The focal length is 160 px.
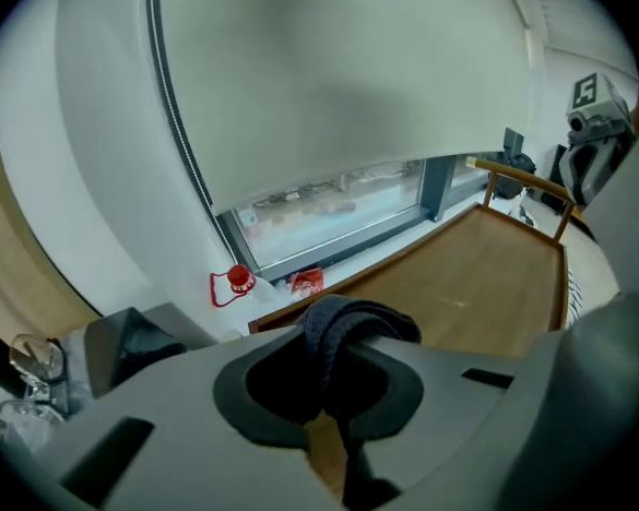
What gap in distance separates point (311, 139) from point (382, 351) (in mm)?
350

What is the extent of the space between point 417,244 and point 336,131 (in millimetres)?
280

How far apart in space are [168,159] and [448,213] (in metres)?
1.183

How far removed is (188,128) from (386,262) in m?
0.403

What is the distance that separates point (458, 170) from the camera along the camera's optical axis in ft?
2.901

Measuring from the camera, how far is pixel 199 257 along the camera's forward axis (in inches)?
8.60

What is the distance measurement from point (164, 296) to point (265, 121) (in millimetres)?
305

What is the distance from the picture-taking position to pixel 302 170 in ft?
1.026

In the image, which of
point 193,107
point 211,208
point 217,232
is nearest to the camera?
point 193,107

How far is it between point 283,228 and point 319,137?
0.526 m

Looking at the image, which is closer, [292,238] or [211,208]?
[211,208]

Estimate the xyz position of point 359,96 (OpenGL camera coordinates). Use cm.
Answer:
(9.2, 33.8, -26.1)

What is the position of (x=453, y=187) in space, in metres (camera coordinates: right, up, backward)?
(0.961, 0.466, -0.937)

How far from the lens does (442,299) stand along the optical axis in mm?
208

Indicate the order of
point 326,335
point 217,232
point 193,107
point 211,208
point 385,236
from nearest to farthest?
1. point 326,335
2. point 193,107
3. point 211,208
4. point 217,232
5. point 385,236

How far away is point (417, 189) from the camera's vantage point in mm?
775

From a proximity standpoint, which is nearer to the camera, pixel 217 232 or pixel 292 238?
pixel 217 232

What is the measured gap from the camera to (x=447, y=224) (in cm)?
32.6

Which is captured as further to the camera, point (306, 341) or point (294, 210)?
point (294, 210)

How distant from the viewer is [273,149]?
0.871 feet

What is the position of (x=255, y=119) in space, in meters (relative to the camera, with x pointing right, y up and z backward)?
(-0.111, 0.237, -0.222)

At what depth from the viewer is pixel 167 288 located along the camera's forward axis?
126mm

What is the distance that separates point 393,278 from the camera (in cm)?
24.9
